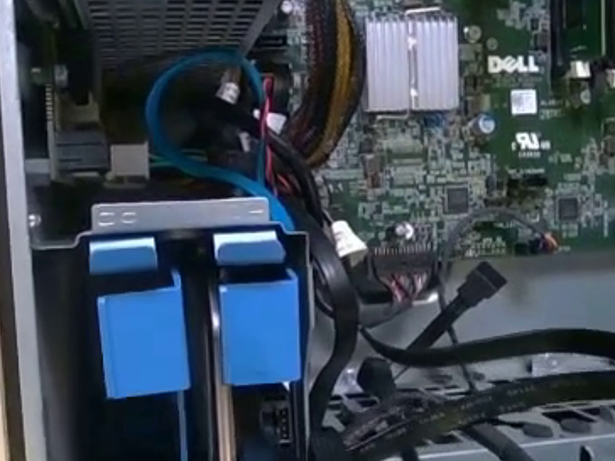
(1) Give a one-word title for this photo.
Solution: Hardware
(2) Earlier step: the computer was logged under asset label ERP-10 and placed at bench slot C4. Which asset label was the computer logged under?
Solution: The computer was logged under asset label ERP-10.
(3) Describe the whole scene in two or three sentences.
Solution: The inside of an open computer case is seen from above, with a green Dell circuit board and a silver finned heatsink at the upper right. Two bright blue plastic pieces sit in a dark bay at the lower left. Black cables, a curved blue cable and a bundle of dark and yellow wires run between the parts.
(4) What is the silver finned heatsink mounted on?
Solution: The green circuit board
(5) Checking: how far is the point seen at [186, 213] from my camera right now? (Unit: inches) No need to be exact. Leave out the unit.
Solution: 6
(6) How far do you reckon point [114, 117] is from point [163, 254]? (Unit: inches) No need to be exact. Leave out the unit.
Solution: 3
